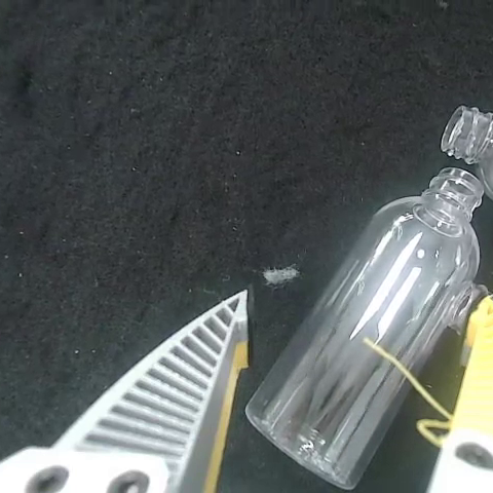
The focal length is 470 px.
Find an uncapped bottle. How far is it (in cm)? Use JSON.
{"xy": [397, 257], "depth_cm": 14.8}
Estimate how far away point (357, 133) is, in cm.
19.7
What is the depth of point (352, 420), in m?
0.137
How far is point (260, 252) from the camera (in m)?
0.182
